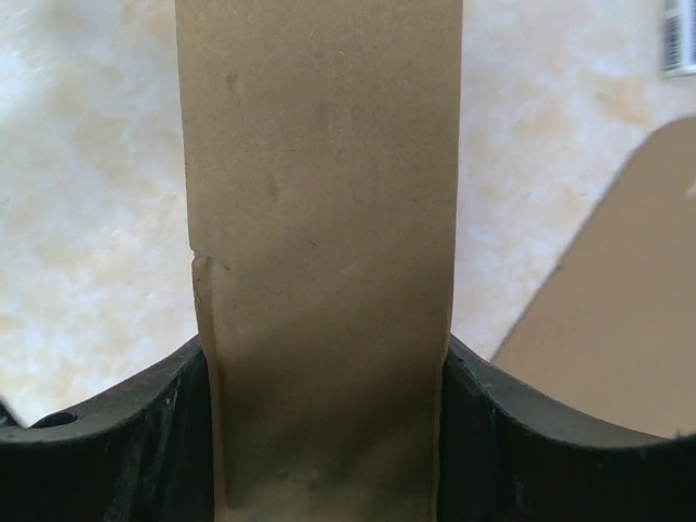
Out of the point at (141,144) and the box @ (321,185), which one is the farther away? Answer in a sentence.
Between the point at (141,144) and the box @ (321,185), the more distant from the lens is the point at (141,144).
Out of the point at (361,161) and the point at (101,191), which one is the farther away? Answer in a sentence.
Between the point at (361,161) and the point at (101,191), the more distant from the lens is the point at (101,191).
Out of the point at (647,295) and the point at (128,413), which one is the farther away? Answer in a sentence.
Between the point at (647,295) and the point at (128,413), the more distant from the lens is the point at (647,295).
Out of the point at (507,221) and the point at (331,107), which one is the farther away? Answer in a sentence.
Between the point at (507,221) and the point at (331,107), the more distant from the lens is the point at (507,221).
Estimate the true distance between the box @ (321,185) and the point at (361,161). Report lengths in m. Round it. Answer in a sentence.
The real-world distance between the box @ (321,185) and the point at (361,161) is approximately 0.01 m.
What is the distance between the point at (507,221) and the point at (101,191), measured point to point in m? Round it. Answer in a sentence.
In the real scene, the point at (507,221) and the point at (101,191) are separated by 0.26 m, point to point.
